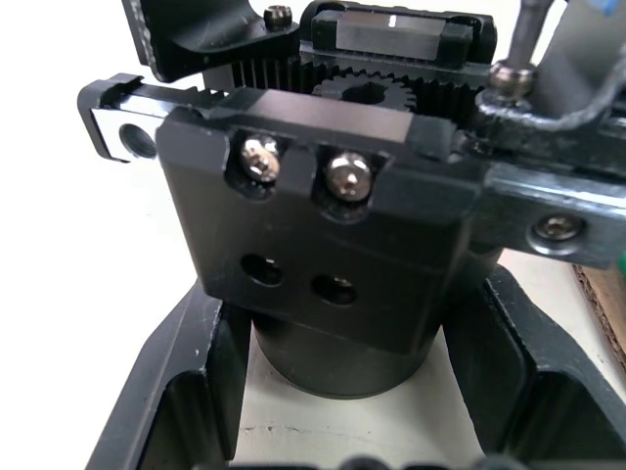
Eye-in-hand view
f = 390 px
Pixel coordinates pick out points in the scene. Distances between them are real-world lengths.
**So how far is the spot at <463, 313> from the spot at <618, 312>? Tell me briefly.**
I get 54mm.

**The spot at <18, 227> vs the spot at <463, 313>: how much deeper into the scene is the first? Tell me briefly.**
It's 49mm deeper.

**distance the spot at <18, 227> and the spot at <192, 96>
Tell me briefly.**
Straight line: 101mm.

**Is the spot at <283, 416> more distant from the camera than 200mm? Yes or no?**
no

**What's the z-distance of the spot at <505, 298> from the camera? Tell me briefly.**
I'd estimate 65mm.

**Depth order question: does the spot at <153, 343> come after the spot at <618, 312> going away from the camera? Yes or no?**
no

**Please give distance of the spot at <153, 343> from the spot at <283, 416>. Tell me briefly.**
Looks like 38mm.

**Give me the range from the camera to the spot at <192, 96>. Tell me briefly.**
60mm from the camera.

